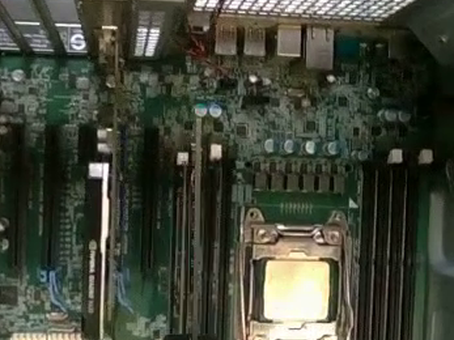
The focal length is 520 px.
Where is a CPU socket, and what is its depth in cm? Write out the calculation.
Pixel: (295, 275)
Opposite edges: (241, 286), (348, 286)
Size in pixels = 348 - 241 = 107 px
True size: about 7.1 cm
Depth = focal length * true size / size in pixels = 520 * 7.1 / 107 = 34.5 cm
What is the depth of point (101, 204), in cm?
25.6
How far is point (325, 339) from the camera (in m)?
0.333
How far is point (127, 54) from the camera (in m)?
0.309
